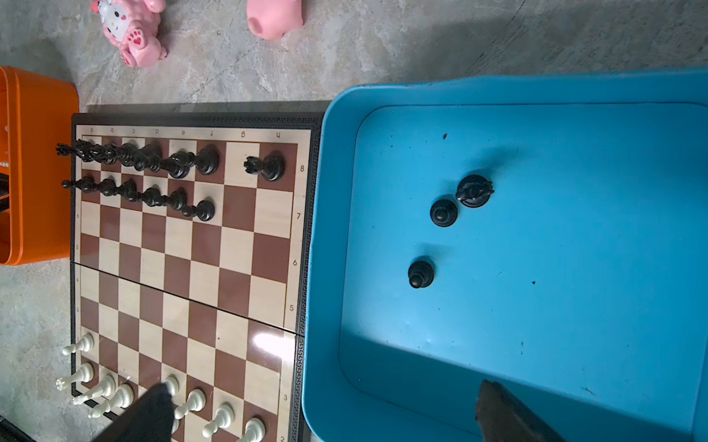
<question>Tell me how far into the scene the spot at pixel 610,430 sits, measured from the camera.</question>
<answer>7.3 inches</answer>
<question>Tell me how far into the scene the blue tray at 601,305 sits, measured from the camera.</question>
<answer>7.2 inches</answer>
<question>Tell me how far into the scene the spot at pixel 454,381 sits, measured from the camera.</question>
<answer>8.3 inches</answer>
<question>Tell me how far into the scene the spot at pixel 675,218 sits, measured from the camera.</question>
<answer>6.8 inches</answer>
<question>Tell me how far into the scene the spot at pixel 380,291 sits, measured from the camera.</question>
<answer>8.8 inches</answer>
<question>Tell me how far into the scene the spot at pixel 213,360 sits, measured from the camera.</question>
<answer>10.2 inches</answer>
